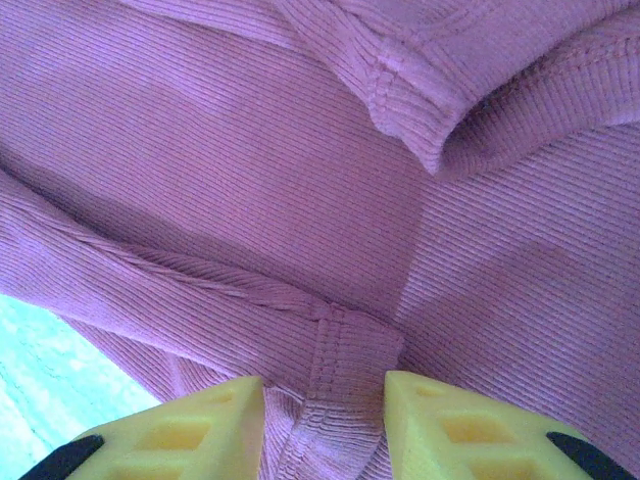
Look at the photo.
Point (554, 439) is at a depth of 6.1 cm.
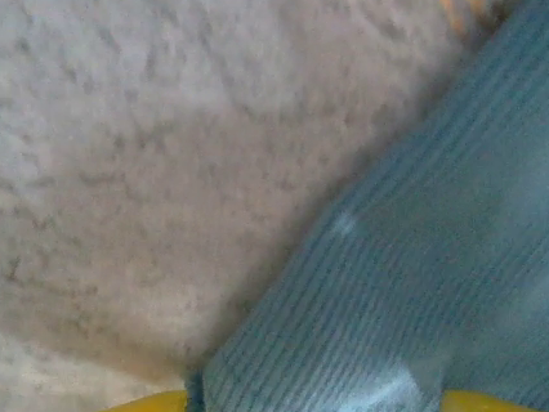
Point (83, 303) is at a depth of 7.6 cm.
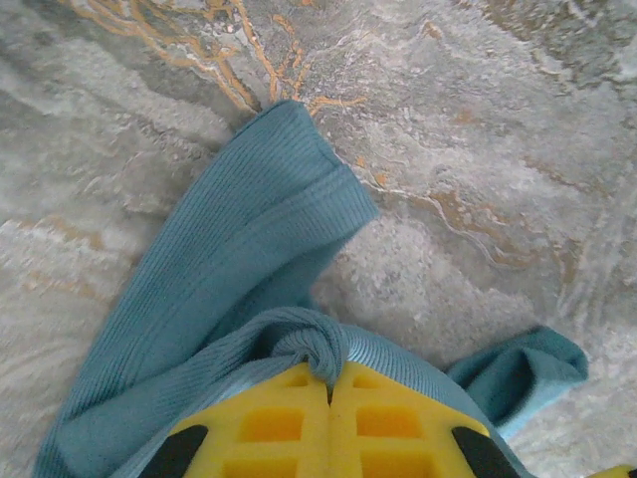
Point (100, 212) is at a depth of 13.5 cm.
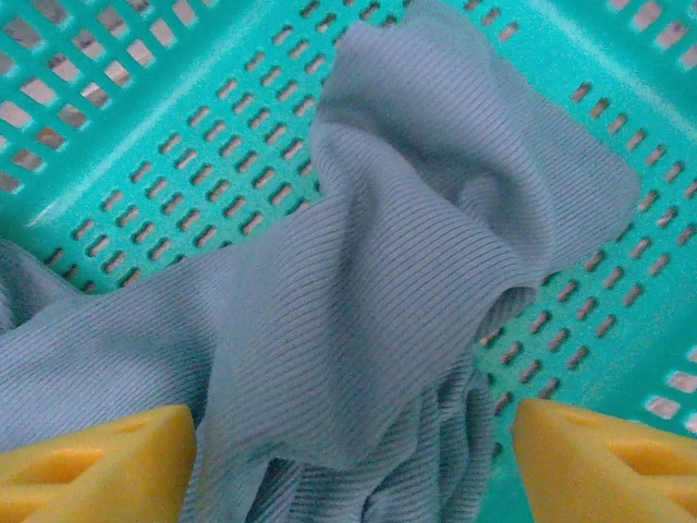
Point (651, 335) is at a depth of 14.6 cm.
